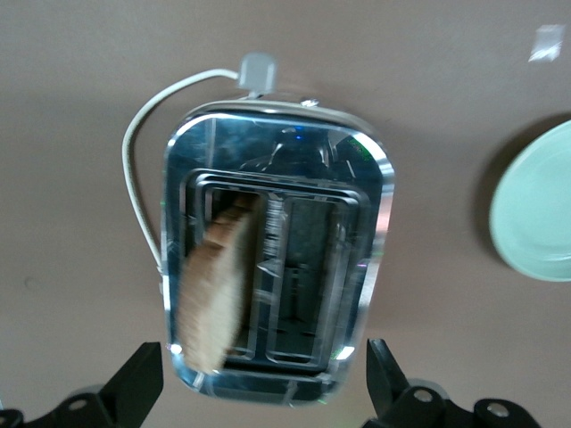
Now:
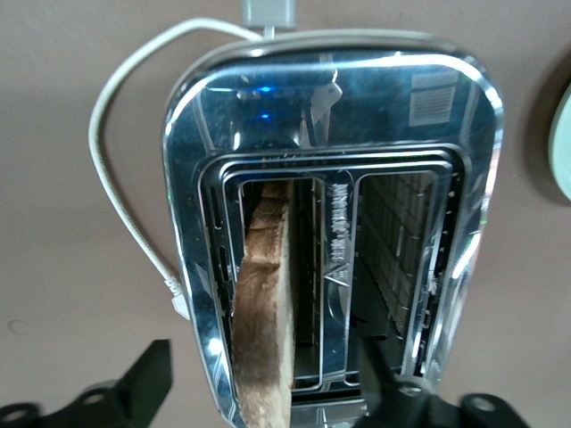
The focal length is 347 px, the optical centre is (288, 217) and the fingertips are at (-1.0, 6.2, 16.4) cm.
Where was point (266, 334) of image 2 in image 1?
[201, 287]
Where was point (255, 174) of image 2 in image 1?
[222, 184]
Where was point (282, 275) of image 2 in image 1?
[226, 256]
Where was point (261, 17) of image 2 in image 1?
[251, 83]
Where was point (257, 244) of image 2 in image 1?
[215, 232]
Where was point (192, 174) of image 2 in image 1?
[180, 177]
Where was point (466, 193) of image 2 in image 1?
[365, 224]
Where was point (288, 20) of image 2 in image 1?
[268, 89]
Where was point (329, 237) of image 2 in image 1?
[264, 237]
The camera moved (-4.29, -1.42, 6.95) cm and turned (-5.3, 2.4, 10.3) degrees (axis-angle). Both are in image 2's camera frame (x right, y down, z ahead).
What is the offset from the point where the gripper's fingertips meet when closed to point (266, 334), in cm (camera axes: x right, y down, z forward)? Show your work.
In image 1: (201, 287)
Lens distortion: small
Corrected for the turn = (201, 287) rotated by (5.3, -2.4, -10.3) degrees = (198, 270)
Parallax in x = 198 - 266 = -68 px
Pixels from centre = 198 - 288 = -90 px
Depth = (focal length × move right - pixels from centre × move ahead) / parallax = (347 × (-4.29) - (-90) × 6.95) / (-68) = (-1488.63 - (-625.5)) / (-68) = -863.13 / (-68) = 12.7 cm
Right of the camera = (x - centre x) × depth / focal length = (266 - 288) × 12.7 / 347 = -0.8 cm
Down from the camera = (y - centre y) × depth / focal length = (334 - 217) × 12.7 / 347 = 4.3 cm
From the fingertips = (right, down, depth) - fingertips = (-0.8, 4.3, 12.7) - (-1.0, 6.2, 16.4) = (0.2, -1.9, -3.7) cm
Between the fingers? no
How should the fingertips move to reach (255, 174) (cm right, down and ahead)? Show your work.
In image 1: (222, 184)
Lens distortion: small
Corrected for the turn = (222, 184) rotated by (5.3, -2.4, -10.3) degrees = (198, 165)
Parallax in x = 198 - 255 = -57 px
Pixels from centre = 198 - 288 = -90 px
Depth = (focal length × move right - pixels from centre × move ahead) / parallax = (347 × (-4.29) - (-90) × 6.95) / (-57) = (-1488.63 - (-625.5)) / (-57) = -863.13 / (-57) = 15.1 cm
Right of the camera = (x - centre x) × depth / focal length = (255 - 288) × 15.1 / 347 = -1.4 cm
Down from the camera = (y - centre y) × depth / focal length = (174 - 217) × 15.1 / 347 = -1.9 cm
From the fingertips = (right, down, depth) - fingertips = (-1.4, -1.9, 15.1) - (-1.0, 6.2, 16.4) = (-0.4, -8.1, -1.3) cm
Between the fingers? no
